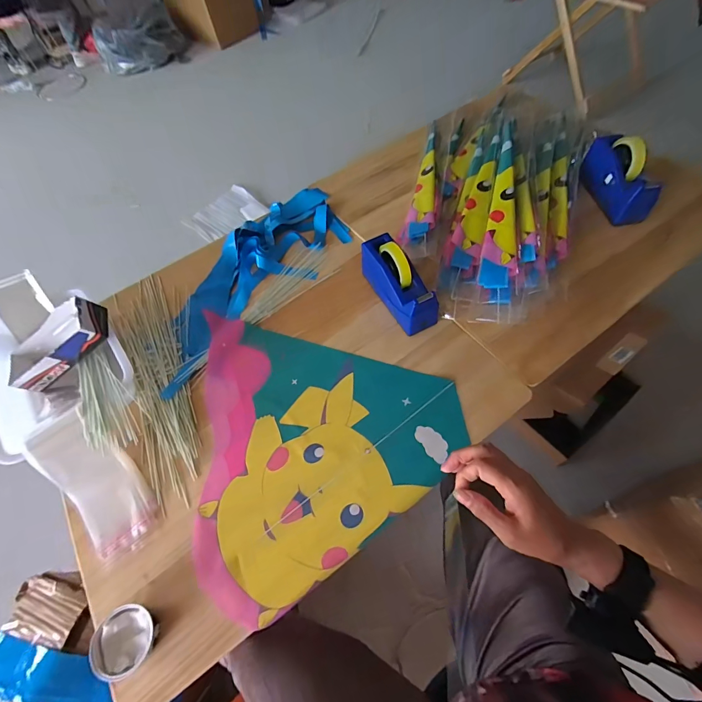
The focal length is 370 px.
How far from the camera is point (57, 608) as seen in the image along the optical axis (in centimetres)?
73.1

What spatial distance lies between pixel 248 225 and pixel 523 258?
643mm

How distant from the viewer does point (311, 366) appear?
29.02 inches

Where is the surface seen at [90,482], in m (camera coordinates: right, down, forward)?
(-0.445, 0.225, 0.629)

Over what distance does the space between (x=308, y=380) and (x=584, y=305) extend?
1.937ft

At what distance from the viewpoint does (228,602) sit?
1.764 ft

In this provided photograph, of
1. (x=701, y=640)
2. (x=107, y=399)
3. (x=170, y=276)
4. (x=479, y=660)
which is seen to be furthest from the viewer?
(x=170, y=276)

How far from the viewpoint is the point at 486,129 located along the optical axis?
40.45 inches

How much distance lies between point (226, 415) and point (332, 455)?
0.217 metres

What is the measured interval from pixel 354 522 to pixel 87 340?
22.89 inches

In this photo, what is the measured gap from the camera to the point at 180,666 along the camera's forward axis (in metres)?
0.511

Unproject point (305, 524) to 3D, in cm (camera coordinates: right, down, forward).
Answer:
(-7.3, 27.8, 59.1)

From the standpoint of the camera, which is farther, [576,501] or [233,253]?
[576,501]

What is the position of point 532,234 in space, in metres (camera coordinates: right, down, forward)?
(0.389, -0.249, 0.785)

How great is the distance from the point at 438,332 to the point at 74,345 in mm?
699

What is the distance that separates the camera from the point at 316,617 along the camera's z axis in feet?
2.293

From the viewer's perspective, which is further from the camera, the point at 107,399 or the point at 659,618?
the point at 107,399

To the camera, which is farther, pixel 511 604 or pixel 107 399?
pixel 107 399

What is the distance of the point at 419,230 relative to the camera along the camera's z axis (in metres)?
0.847

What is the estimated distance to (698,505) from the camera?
620 mm

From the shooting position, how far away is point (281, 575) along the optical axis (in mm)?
555

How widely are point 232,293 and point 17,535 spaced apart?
1.483 m

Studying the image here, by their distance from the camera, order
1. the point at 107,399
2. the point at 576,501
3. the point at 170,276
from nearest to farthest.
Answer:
the point at 107,399, the point at 170,276, the point at 576,501
